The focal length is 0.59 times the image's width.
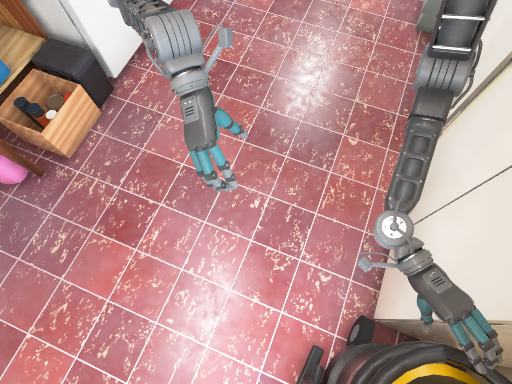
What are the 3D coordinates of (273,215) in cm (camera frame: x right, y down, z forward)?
(8.2, 11.0, 143.9)

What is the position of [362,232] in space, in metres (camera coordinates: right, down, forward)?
(0.486, 0.185, 1.406)

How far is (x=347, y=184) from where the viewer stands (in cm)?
149.6

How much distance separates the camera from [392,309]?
42.97 inches

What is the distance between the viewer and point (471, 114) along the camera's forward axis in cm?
104.2

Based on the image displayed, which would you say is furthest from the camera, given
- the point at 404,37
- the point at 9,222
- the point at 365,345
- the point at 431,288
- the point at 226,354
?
the point at 404,37

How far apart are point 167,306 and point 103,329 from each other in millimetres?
267

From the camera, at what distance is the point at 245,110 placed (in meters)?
1.664

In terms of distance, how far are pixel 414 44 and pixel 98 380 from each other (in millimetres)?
2325

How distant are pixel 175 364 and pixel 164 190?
75.0 centimetres

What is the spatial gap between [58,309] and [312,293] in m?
1.067

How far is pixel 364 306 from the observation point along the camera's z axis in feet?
4.220

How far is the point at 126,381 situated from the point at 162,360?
0.490ft

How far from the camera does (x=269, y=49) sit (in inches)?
71.95

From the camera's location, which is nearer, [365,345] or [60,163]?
[365,345]

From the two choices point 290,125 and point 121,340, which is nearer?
point 121,340

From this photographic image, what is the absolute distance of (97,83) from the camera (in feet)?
5.212

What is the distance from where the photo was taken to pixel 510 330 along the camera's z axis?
616 mm

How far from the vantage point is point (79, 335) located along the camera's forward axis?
125.2 centimetres

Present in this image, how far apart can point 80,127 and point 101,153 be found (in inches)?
6.43

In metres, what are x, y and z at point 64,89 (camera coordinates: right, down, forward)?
(-0.969, -0.518, 1.559)

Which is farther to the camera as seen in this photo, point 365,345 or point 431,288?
point 365,345

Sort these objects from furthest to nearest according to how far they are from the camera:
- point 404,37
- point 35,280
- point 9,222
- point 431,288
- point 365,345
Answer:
1. point 404,37
2. point 9,222
3. point 35,280
4. point 365,345
5. point 431,288
